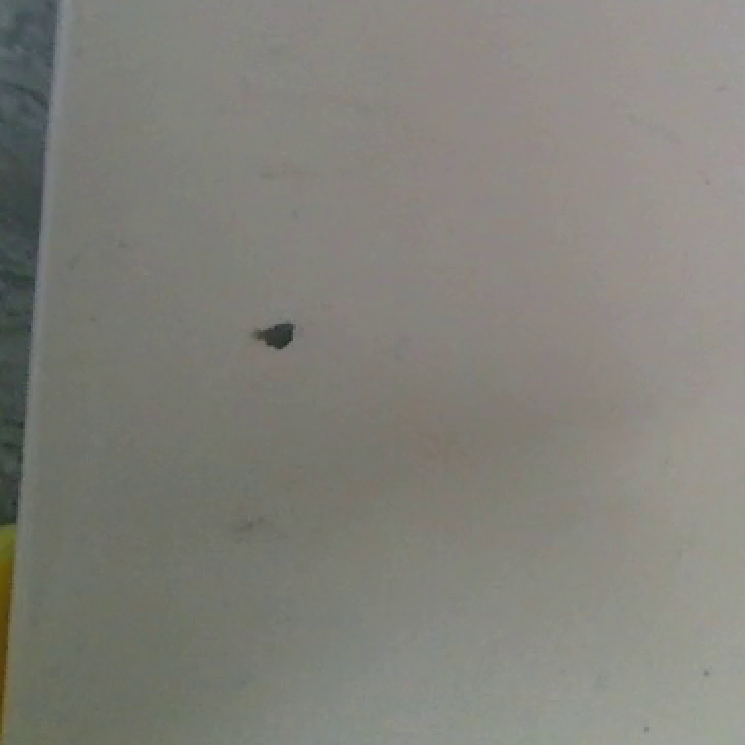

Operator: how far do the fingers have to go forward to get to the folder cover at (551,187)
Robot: 4.5 cm
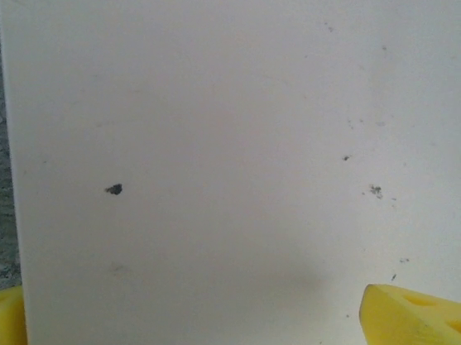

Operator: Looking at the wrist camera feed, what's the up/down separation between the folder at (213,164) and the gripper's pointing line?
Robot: Up by 3.5 cm
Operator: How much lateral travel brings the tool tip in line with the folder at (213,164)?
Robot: Right by 0.2 cm
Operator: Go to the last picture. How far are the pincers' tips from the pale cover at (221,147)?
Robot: 4.5 cm
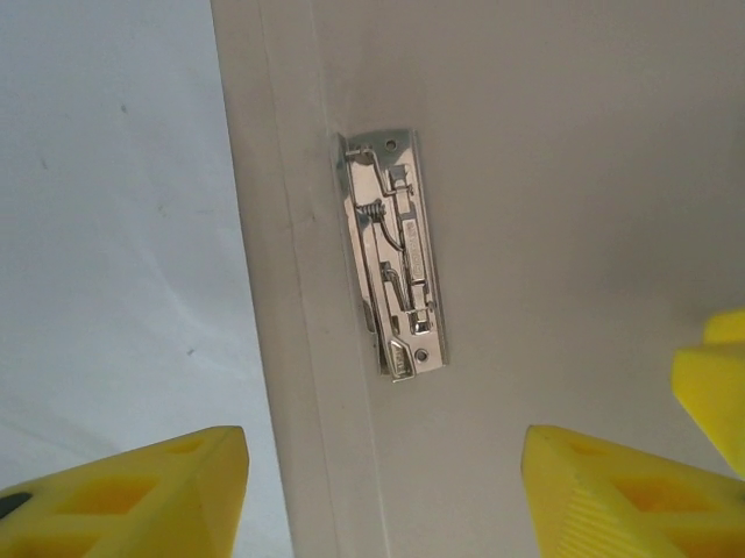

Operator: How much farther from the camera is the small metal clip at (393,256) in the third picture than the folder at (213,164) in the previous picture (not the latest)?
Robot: 9.6 cm
